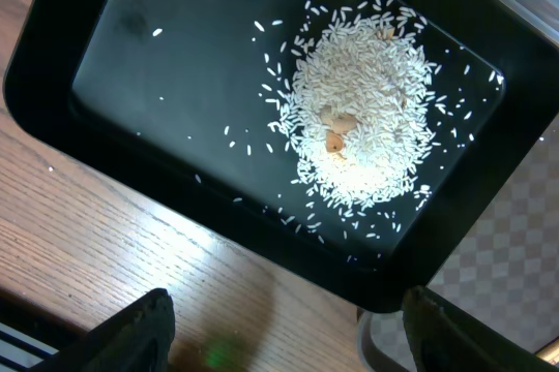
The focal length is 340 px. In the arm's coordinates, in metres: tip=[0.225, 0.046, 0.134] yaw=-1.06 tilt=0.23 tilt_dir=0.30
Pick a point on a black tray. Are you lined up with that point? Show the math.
Black tray: at (87, 83)
Going straight down, the gripper lands at: (275, 187)
Offset right in the image ≈ -0.120 m
Offset up in the image ≈ 0.068 m
Image right, in the arm's axes = (cos(yaw), sin(yaw)) = (cos(-1.06), sin(-1.06)) = (0.489, -0.872)
Image up, in the arm's axes = (-sin(yaw), cos(yaw)) = (0.872, 0.489)
Move = offset right × image right + offset up × image up = -0.120 × (0.489, -0.872) + 0.068 × (0.872, 0.489) = (0.001, 0.138) m
Goal = tip + move = (0.225, 0.046) + (0.001, 0.138) = (0.226, 0.184) m
Length of the move = √(0.001² + 0.138²) = 0.138 m
Lined up (within 0.02 m)? 0.138 ≥ 0.02, so no
